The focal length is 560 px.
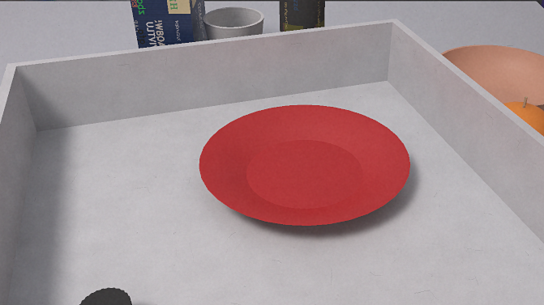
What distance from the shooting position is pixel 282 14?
0.638 m

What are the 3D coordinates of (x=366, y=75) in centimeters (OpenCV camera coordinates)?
(10.9, -8.9, 63.5)

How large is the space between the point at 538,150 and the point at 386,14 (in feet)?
1.572

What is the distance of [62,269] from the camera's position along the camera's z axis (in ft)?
1.353

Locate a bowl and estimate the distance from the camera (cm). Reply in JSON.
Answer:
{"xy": [515, 74], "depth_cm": 62.5}

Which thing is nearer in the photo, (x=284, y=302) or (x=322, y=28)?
(x=284, y=302)

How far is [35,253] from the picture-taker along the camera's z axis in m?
0.427

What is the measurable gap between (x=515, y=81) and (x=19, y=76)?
522mm

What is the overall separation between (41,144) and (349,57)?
0.329 meters

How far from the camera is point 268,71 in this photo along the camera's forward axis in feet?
1.970

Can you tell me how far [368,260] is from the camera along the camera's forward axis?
1.334 ft

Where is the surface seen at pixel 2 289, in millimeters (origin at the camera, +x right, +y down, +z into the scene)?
(-179, 91, 382)

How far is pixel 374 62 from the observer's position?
2.060 feet

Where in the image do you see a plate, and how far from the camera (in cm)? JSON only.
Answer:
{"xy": [304, 165], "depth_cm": 50.2}

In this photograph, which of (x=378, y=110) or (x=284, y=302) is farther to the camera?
(x=378, y=110)

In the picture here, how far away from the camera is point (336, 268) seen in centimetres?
40.2

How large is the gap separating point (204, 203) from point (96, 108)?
0.602ft

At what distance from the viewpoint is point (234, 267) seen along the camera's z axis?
16.02 inches
